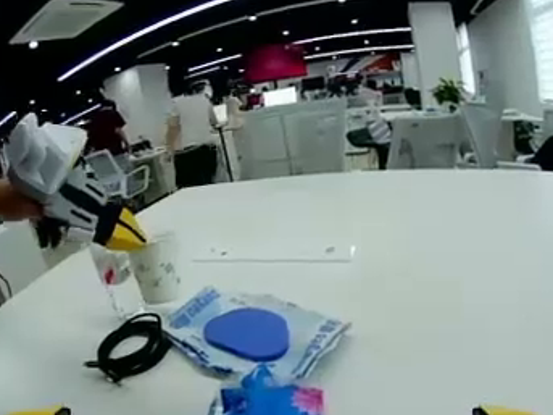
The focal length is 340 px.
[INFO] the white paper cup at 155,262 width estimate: 58 millimeters.
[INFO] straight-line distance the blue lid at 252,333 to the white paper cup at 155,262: 158 millimeters.
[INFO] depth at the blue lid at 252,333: 389 millimeters.
